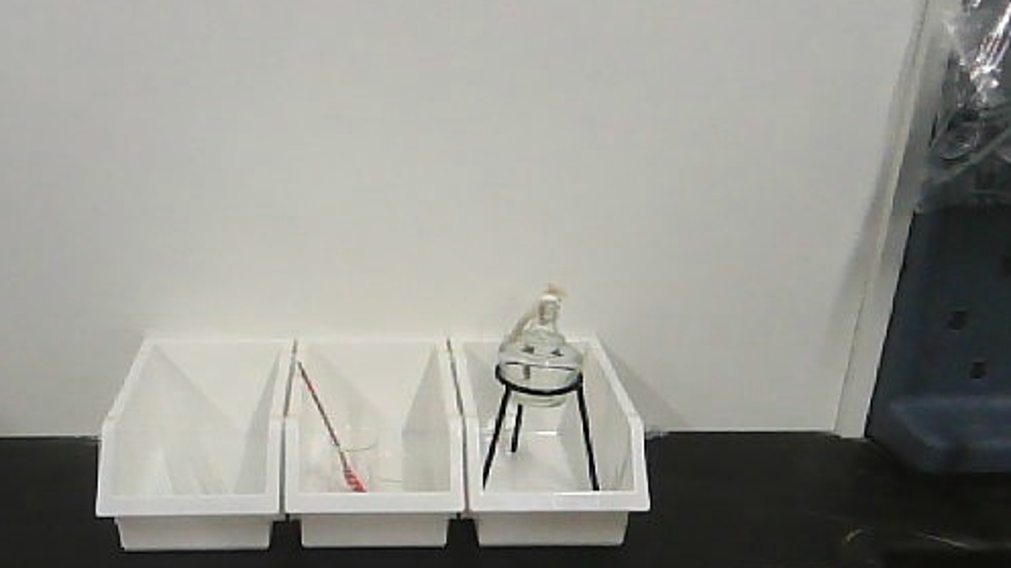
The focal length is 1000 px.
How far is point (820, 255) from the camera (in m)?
1.017
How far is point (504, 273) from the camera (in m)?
1.008
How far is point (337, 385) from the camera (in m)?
1.048
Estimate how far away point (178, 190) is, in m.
0.966
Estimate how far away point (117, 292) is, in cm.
100.7
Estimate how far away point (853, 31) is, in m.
0.924
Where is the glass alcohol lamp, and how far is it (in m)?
(539, 365), 0.936 m
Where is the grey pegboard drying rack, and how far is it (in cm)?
(956, 389), 103.8 cm
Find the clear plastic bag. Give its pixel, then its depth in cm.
(981, 157), 87.4 cm
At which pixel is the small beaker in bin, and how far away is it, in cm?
(335, 477), 98.3 cm
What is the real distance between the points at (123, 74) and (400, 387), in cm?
40.7
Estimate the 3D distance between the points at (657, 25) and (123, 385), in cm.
63.5
